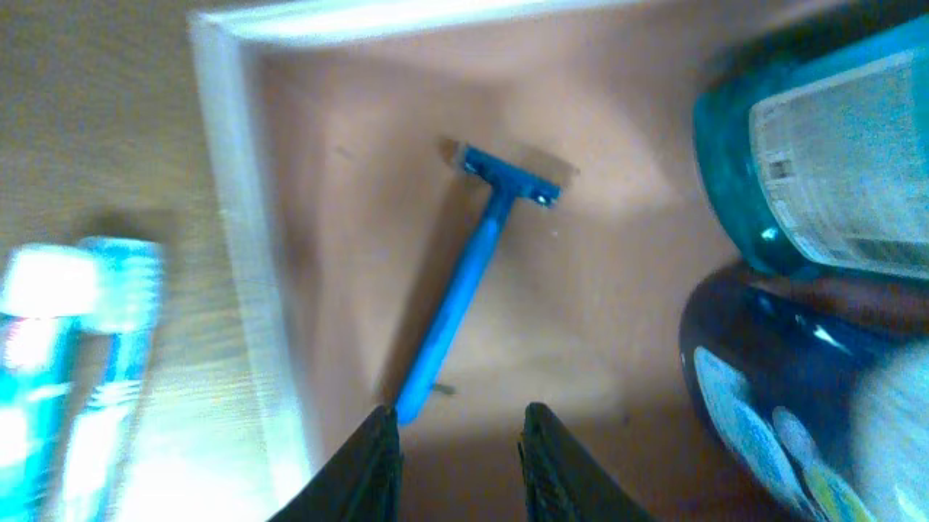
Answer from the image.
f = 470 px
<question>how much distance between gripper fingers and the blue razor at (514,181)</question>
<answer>11.8 cm</answer>
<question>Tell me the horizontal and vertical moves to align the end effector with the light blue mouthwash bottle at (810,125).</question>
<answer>9.7 cm right, 4.9 cm up</answer>
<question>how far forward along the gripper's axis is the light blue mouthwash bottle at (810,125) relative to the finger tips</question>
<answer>6.3 cm</answer>
